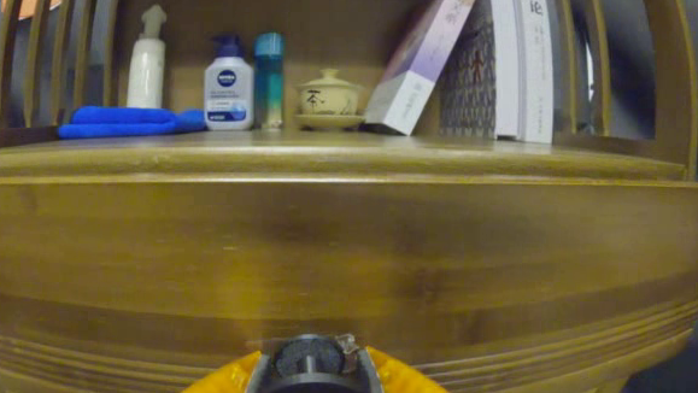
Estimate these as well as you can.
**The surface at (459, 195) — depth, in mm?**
144 mm

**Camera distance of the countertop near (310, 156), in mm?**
138 mm

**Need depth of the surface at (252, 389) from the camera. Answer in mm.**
109 mm

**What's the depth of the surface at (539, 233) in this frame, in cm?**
15.3 cm

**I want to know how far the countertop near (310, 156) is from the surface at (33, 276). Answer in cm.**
14.0 cm

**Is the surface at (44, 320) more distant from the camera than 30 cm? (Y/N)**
N

